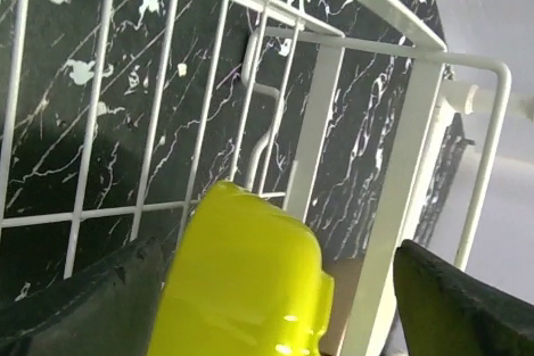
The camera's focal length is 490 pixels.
1. Answer right or left: where is the yellow-green bowl at pixel <232, 336> relative to the dish rack at pixel <413, 175> in the photo?
left
2. Relative to the camera, is the yellow-green bowl at pixel <232, 336> closer or farther than the dish rack at pixel <413, 175>?
closer
3. Ignoring left and right, is the dish rack at pixel <413, 175> up or down from the yellow-green bowl at pixel <232, 336> in the picture?
up
